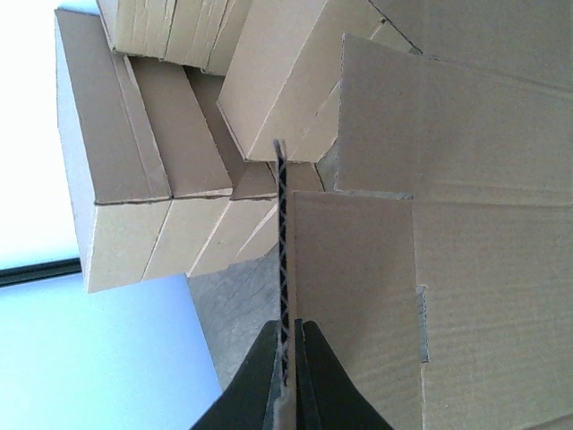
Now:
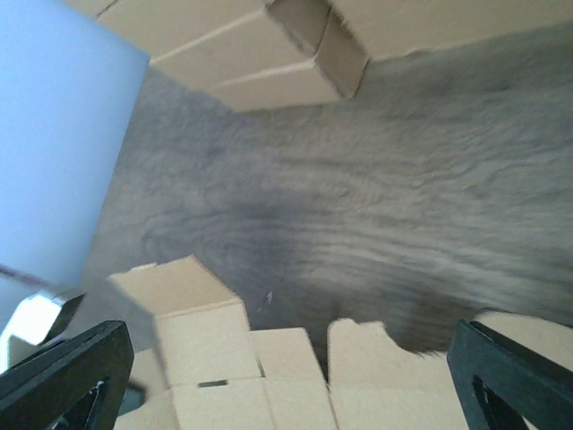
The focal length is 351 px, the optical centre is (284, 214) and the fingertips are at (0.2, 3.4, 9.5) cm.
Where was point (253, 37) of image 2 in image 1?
[236, 216]
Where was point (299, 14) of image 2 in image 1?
[252, 183]
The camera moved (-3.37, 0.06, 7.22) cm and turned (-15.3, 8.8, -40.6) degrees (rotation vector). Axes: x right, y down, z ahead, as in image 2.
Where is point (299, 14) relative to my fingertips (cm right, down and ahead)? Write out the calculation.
Same point in image 1: (252, 183)
Lens distortion: small
Without the rotation = (252, 183) rotated by (15.3, -8.8, 40.6) degrees = (261, 56)
Shift in y = 56 − 14 = 42 px
Pixels from centre = 56 − 214 = -158 px
Depth = (focal length × move down − pixels from centre × move ahead) / shift = (351 × 0.06 − (-158) × 7.22) / 42 = (21.06 − (-1140.76)) / 42 = 1161.82 / 42 = 27.7 cm
Right of the camera ≈ 1.2 cm
Down from the camera ≈ -16.0 cm
Offset = (right, down, depth) − fingertips = (1.2, -16.0, 27.7) − (0.2, 3.4, 9.5) = (1.0, -19.4, 18.2) cm
Would the fingertips close on that exact spot? no
